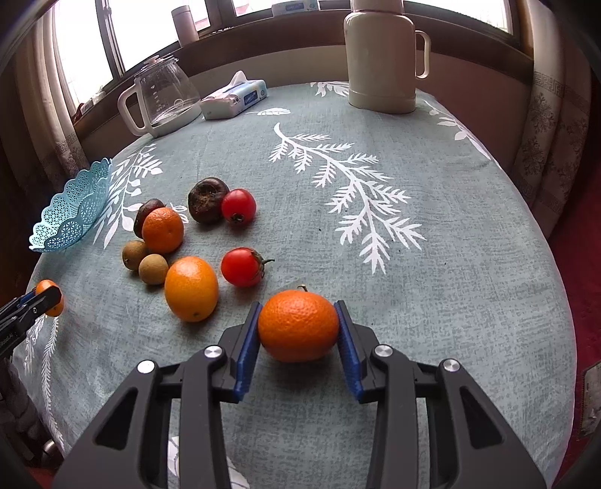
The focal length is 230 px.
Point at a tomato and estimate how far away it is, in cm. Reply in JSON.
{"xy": [243, 265], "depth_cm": 13.9}
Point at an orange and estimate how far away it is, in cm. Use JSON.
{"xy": [191, 281], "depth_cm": 12.5}
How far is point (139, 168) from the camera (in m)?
0.333
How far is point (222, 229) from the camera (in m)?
0.192
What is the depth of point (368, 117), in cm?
29.1
